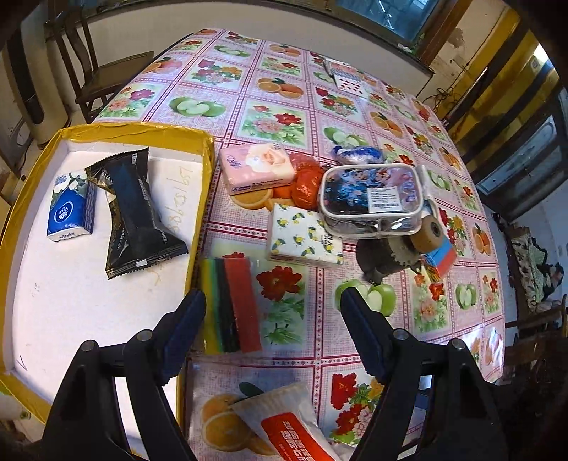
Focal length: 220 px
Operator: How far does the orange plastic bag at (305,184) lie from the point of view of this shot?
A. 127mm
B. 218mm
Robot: B. 218mm
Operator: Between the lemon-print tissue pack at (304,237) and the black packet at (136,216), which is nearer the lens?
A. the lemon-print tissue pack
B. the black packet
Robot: B. the black packet
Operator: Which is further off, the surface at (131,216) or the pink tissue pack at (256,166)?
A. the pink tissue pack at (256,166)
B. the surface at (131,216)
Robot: A. the pink tissue pack at (256,166)
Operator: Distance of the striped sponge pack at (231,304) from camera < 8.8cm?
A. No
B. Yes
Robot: A. No
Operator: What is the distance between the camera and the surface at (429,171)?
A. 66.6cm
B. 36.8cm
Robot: B. 36.8cm
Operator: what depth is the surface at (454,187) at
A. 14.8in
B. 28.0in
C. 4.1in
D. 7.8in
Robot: A. 14.8in
